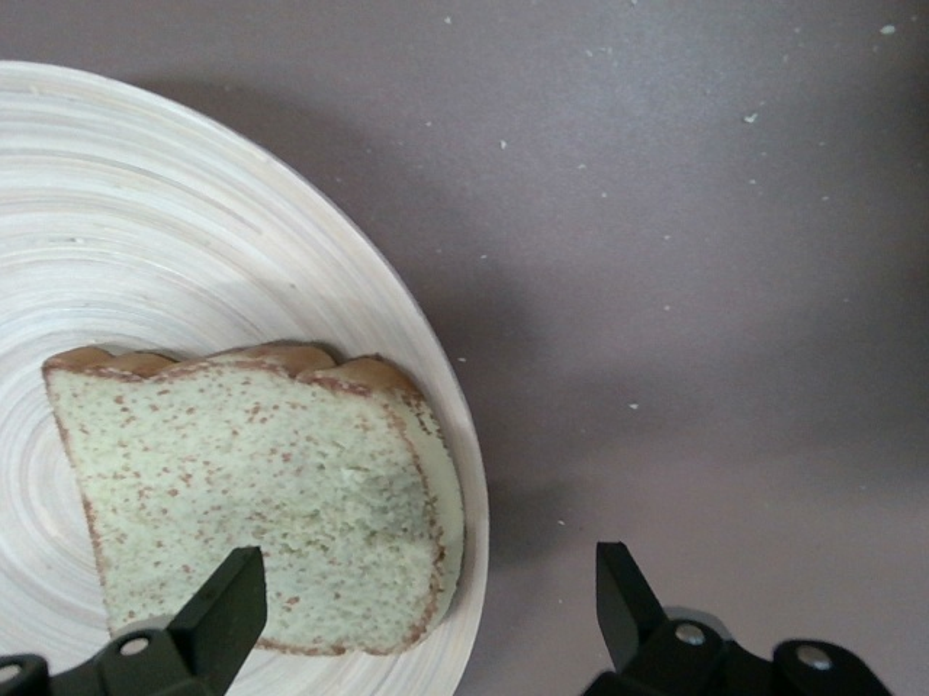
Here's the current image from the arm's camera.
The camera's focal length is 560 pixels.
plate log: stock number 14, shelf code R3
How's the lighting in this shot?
Dim and uneven, with soft shadows
How far left or right should I steer the arm to line up with the bread at x=262, y=495 in cm?
Left: 5.7 cm
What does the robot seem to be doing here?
It looks like it's handling sliced bread on a plate.
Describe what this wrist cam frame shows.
Sliced bread sits on a pale round plate with a swirl pattern, on a grey-brown surface dotted with crumbs, with two black gripper fingers at the bottom edge.
Along the line the hand is pointing, how far ahead of the fingertips does the bread at x=262, y=495 lie in cm?
Around 2.3 cm
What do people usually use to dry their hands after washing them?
A towel
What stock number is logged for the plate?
14
